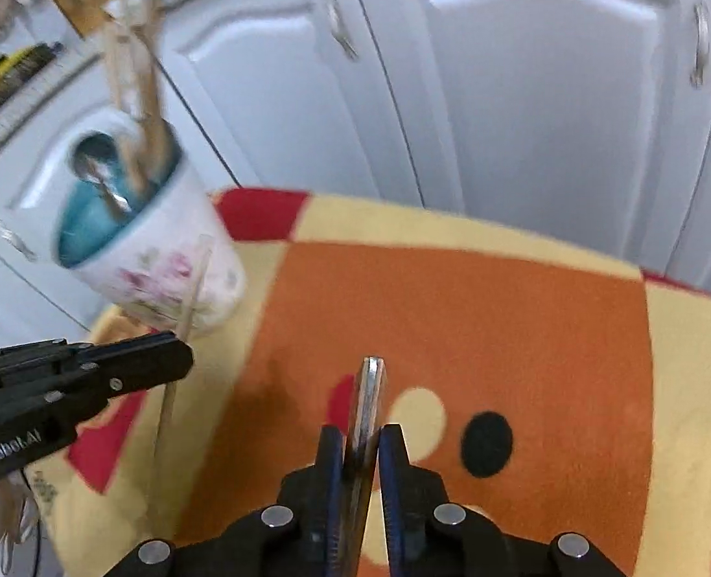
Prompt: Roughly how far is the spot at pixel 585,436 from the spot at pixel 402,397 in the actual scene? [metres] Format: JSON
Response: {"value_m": 0.104}

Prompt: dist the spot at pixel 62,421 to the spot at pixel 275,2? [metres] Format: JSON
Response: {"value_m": 0.583}

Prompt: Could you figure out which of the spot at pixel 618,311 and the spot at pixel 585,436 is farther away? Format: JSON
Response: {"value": "spot at pixel 618,311"}

